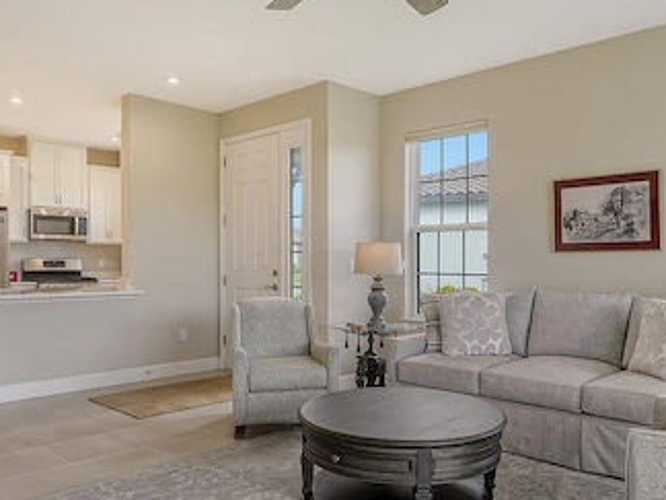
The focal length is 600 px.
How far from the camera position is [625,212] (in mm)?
4022

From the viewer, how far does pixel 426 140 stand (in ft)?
17.6

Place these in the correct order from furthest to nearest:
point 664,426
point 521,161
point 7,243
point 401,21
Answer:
1. point 7,243
2. point 521,161
3. point 401,21
4. point 664,426

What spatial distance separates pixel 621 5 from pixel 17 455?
4476 mm

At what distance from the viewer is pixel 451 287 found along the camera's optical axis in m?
5.14

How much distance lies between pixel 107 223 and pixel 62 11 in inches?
179

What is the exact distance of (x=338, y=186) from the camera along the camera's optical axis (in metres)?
5.22

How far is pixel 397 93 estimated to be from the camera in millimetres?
5489

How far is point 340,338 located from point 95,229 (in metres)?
4.19

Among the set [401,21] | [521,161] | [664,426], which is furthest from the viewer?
[521,161]

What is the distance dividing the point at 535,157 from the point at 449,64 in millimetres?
1006

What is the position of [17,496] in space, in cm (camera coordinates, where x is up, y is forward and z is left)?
(-120, 293, 153)

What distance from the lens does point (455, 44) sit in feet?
14.0

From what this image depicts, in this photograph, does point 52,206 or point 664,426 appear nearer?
point 664,426

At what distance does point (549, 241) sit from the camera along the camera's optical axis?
444cm

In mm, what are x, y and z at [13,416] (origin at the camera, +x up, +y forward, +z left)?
(-1218, 4406, 2327)

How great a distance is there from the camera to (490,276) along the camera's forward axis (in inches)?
189

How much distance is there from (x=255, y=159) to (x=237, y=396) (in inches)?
110

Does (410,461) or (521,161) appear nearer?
(410,461)

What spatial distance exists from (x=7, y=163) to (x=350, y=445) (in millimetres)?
6334

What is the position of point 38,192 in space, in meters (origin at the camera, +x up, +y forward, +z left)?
(0.70, 7.36, 3.57)

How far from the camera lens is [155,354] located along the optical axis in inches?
229

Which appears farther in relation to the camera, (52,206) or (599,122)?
(52,206)
